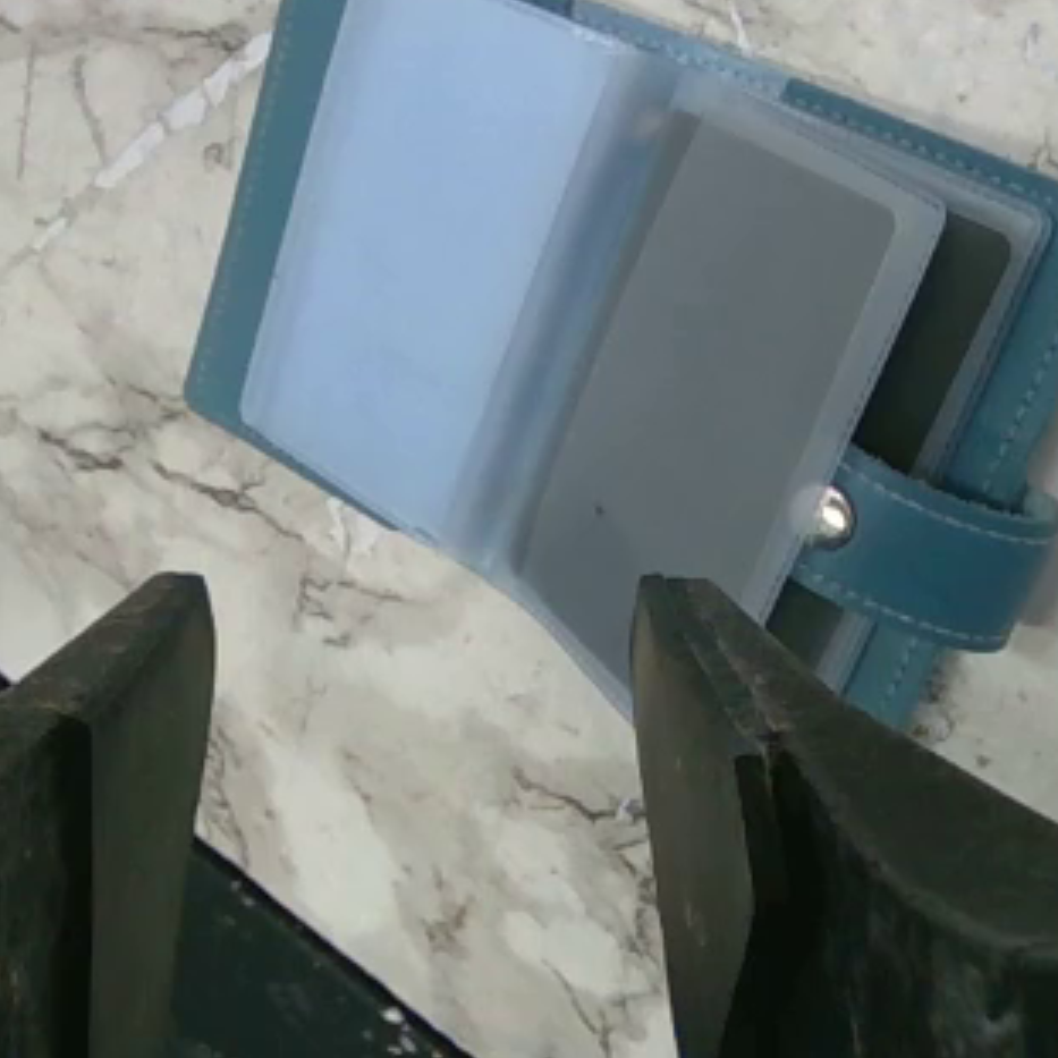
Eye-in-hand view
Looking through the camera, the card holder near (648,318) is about 23.2 cm away.
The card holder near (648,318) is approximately 9.8 cm in width.
